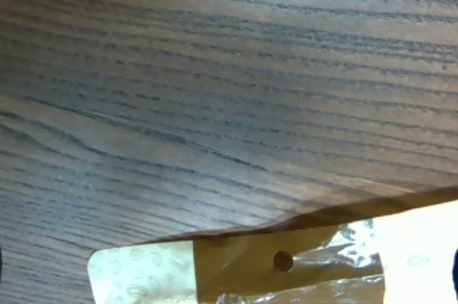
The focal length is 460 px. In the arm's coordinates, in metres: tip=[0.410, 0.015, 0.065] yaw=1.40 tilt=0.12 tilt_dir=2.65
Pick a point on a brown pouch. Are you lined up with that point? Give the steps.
Brown pouch: at (348, 280)
Going straight down, the gripper lands at: (201, 117)
Offset right in the image ~ 0.056 m
Offset up in the image ~ -0.059 m
Image right, in the arm's axes = (cos(yaw), sin(yaw)) = (cos(1.40), sin(1.40)) = (0.170, 0.985)
Image up, in the arm's axes = (-sin(yaw), cos(yaw)) = (-0.985, 0.170)
Move = offset right * image right + offset up * image up = 0.056 * (0.170, 0.985) + (-0.059) * (-0.985, 0.170) = (0.068, 0.045) m
Goal = tip + move = (0.410, 0.015) + (0.068, 0.045) = (0.478, 0.060) m
Distance to move = sqrt(0.068**2 + 0.045**2) = 0.082 m
Lined up (within 0.02 m)? 0.082 >= 0.02, so no
